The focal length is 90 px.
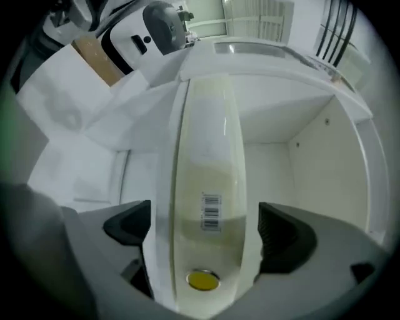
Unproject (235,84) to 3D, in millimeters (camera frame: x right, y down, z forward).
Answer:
(55, -119, 126)

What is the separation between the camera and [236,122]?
78mm

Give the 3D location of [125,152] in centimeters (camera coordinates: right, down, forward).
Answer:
(-39.5, -2.7, 41.8)

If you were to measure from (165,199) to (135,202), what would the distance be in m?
0.05

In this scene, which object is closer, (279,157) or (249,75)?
(249,75)

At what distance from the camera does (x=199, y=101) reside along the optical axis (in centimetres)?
9.6

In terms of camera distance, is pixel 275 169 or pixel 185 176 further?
pixel 275 169

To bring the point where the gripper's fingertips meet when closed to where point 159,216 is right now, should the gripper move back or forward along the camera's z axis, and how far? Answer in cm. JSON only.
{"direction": "back", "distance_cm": 3.9}

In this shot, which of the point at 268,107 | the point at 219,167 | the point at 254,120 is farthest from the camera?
the point at 254,120

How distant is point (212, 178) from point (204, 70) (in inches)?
5.86

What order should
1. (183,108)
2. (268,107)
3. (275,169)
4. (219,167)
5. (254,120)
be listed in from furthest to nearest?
(275,169) > (254,120) > (268,107) > (183,108) > (219,167)

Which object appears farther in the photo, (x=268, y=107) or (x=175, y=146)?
(x=268, y=107)

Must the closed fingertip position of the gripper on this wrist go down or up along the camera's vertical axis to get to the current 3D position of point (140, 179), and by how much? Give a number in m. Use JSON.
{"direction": "down", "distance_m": 0.046}

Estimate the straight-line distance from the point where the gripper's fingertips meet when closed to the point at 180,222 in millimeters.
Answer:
46

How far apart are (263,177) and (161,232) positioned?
0.30 metres

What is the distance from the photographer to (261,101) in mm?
147

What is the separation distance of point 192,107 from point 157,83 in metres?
0.43

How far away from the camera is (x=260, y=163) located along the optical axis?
0.895 ft

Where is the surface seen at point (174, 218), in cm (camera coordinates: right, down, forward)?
(-2.0, 4.7, 6.4)

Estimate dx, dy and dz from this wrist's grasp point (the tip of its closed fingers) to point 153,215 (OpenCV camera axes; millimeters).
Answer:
(-171, 163, 191)

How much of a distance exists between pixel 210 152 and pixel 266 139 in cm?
28.2

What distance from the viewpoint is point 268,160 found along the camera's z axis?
0.27 metres

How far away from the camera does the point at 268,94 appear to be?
0.13 m

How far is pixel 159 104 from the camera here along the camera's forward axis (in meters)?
0.17

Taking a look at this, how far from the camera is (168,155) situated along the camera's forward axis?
84 mm

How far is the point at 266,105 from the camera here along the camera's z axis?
0.499 ft

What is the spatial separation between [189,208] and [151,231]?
0.37 m
